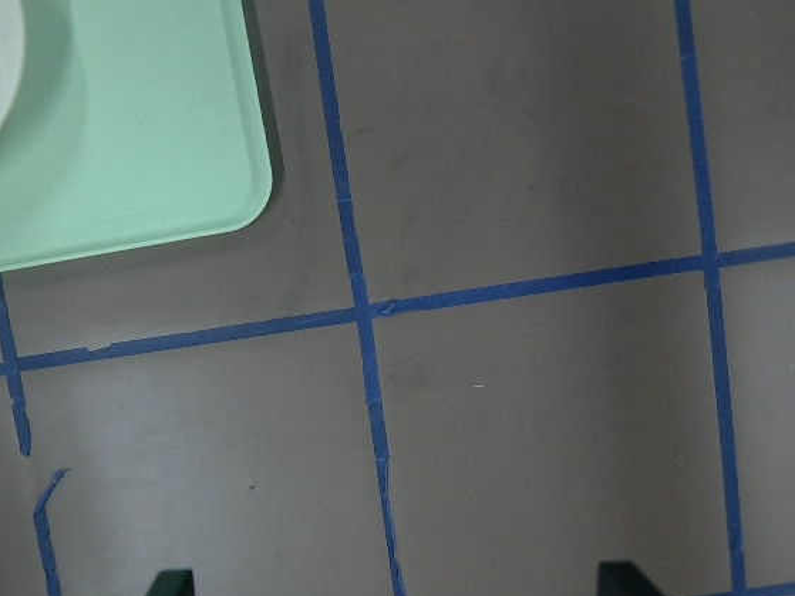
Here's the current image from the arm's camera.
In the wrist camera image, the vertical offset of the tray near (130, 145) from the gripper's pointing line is 0.160 m up.
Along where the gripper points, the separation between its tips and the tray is 0.297 m.
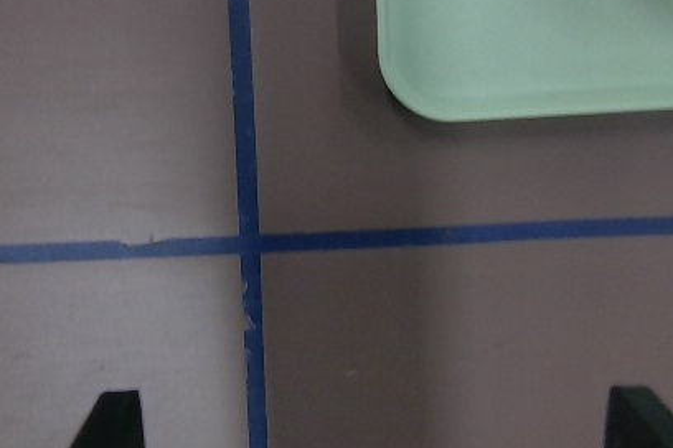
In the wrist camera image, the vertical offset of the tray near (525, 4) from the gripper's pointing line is 0.097 m up.
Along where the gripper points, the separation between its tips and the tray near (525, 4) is 0.235 m.
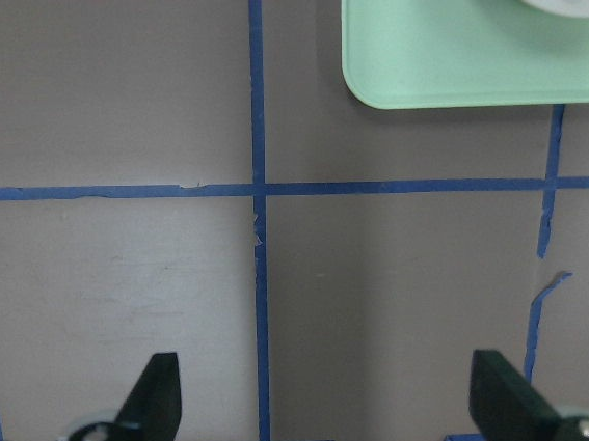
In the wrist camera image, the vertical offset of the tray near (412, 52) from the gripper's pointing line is 0.141 m up.
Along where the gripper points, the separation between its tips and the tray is 0.250 m.
